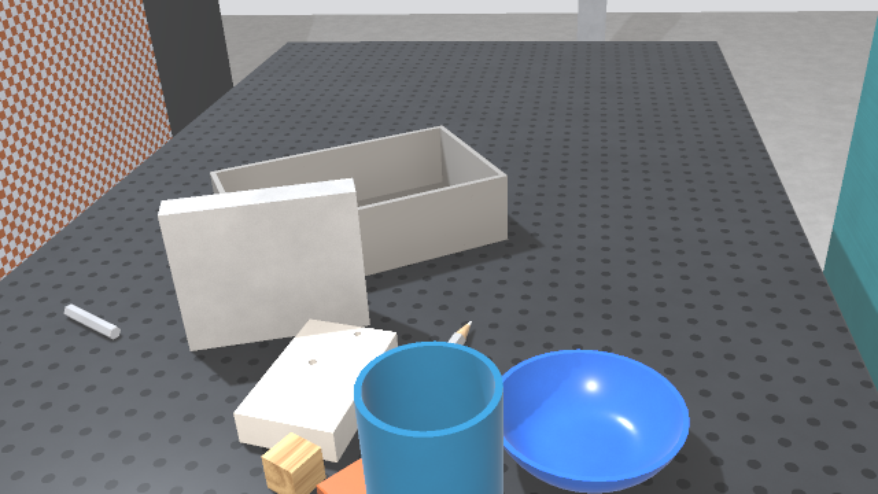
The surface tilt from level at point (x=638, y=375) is 66 deg.
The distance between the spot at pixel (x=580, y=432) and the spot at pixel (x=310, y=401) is 147mm.
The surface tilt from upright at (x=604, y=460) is 90 deg.
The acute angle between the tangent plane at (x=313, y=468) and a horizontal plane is 90 deg.
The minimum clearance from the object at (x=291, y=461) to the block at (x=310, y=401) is 6mm.
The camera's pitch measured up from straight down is 61 deg.
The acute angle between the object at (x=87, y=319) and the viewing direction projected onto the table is 53 deg.
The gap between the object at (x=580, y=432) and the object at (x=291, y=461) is 86mm.
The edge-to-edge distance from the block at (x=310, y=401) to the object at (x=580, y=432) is 74mm.
